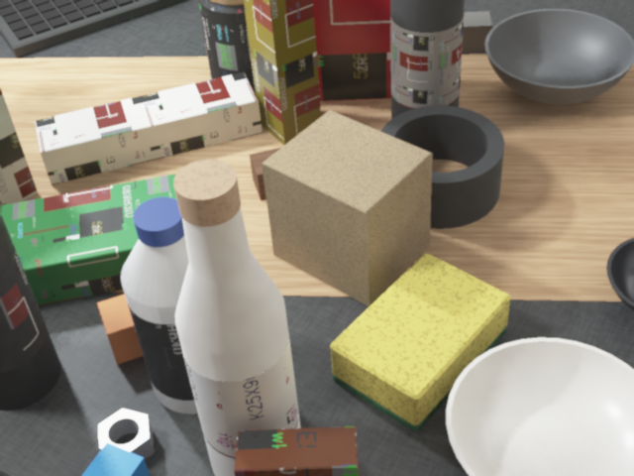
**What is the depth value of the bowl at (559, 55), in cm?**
89.4 cm

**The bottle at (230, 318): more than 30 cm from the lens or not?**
Yes

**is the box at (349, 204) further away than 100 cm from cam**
No

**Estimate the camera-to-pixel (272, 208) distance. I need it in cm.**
68.7 cm

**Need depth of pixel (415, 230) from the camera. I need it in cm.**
68.8 cm

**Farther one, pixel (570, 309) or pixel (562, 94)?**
Pixel (562, 94)

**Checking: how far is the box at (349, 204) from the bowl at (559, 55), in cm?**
37.9 cm

